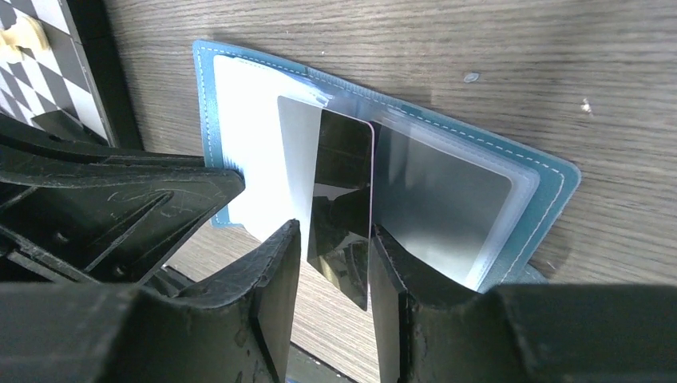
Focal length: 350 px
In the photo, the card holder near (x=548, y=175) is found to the right of the gripper.
